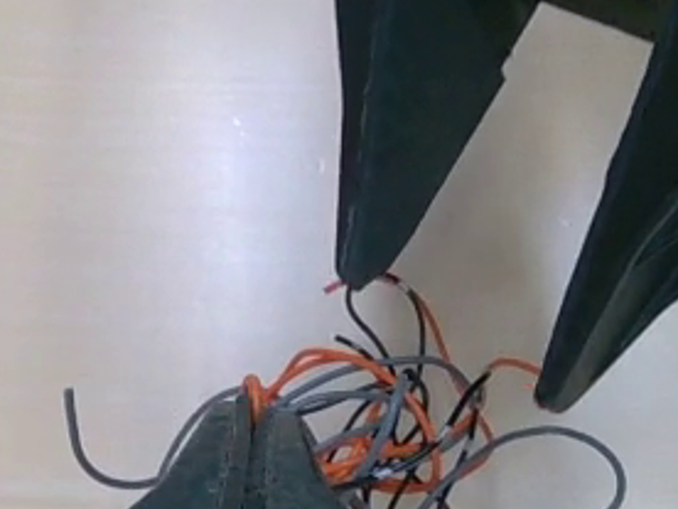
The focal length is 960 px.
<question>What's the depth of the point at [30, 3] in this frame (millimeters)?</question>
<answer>326 mm</answer>
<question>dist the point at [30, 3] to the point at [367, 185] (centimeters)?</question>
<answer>18.1 cm</answer>
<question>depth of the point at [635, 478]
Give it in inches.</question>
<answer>11.0 in</answer>
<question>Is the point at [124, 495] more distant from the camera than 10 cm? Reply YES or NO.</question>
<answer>YES</answer>
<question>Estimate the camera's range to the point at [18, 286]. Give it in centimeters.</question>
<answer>29.9 cm</answer>
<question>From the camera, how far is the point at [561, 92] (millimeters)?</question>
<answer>314 mm</answer>
